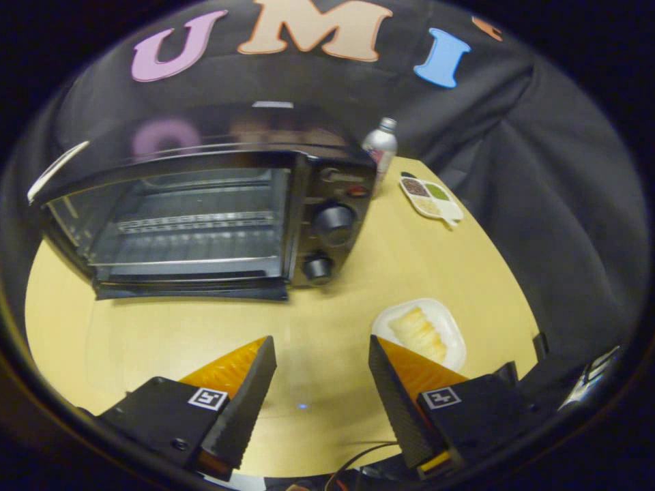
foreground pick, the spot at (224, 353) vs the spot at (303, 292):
The spot at (224, 353).
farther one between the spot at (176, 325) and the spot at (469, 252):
The spot at (469, 252).
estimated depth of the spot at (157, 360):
17.5 cm.
